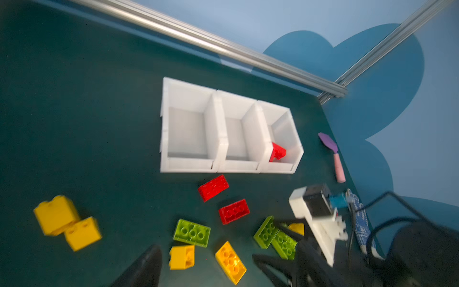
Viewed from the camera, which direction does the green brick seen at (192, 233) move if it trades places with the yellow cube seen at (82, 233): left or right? left
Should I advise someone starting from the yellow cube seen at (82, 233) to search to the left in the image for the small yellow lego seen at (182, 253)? no
